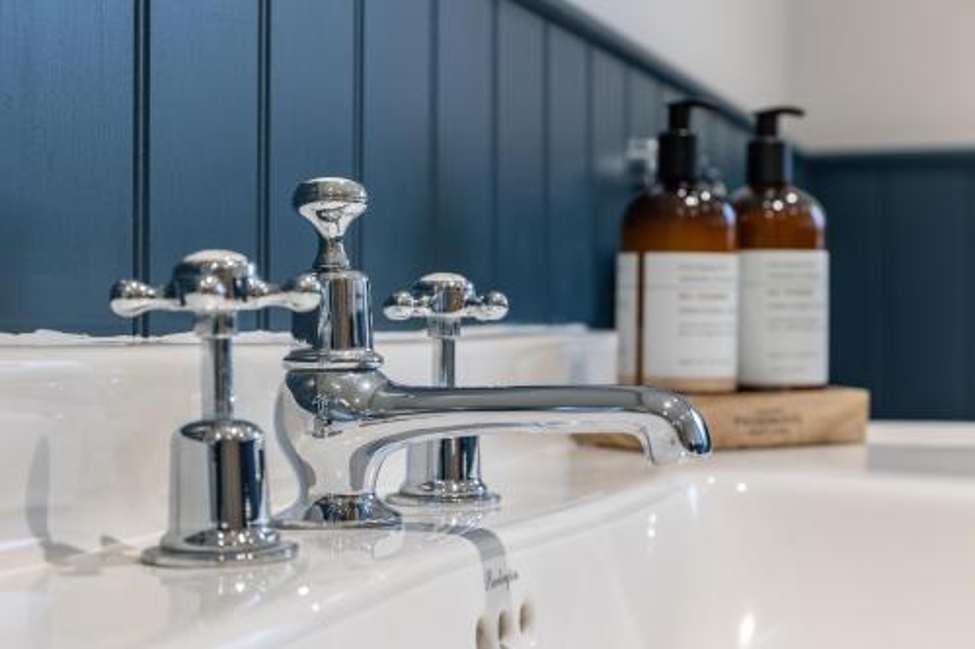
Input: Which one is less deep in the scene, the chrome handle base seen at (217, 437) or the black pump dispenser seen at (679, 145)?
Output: the chrome handle base
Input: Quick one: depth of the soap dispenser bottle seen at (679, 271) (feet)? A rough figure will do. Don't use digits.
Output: four feet
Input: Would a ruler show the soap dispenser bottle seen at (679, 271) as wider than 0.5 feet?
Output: no
